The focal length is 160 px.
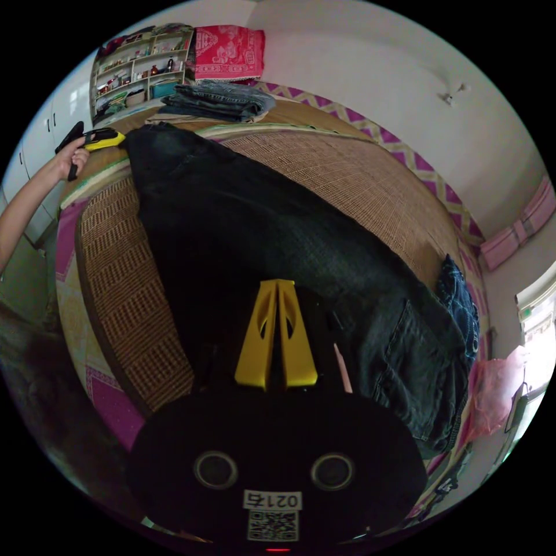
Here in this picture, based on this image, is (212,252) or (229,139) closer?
(212,252)

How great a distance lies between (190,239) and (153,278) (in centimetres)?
7.3

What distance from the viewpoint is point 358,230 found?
11.05 inches

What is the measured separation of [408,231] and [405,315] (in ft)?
1.125

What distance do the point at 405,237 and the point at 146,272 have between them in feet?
1.966

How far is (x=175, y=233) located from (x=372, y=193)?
56.4 centimetres

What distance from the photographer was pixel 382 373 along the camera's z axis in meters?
0.172

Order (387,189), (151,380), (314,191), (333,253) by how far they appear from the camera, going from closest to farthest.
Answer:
(151,380)
(333,253)
(314,191)
(387,189)

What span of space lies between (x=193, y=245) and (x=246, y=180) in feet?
0.564

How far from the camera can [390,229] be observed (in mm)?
371

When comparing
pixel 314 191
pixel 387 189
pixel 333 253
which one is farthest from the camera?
pixel 387 189

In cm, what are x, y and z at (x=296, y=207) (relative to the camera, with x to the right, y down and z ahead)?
(3.6, -13.1, 27.2)

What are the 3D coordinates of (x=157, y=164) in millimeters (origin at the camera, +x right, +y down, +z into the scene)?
(-256, -252, 242)

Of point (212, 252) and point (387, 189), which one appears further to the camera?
point (387, 189)

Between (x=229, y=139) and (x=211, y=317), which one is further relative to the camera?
(x=229, y=139)

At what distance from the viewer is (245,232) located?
0.718ft

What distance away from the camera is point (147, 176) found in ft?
0.739

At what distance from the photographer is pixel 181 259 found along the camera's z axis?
18.6cm

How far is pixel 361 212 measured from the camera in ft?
1.175

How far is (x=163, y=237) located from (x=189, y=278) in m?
0.081

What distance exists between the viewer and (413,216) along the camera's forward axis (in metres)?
0.498

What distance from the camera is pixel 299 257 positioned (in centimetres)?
22.4

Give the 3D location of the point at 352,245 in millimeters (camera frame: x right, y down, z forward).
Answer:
(130, -62, 260)
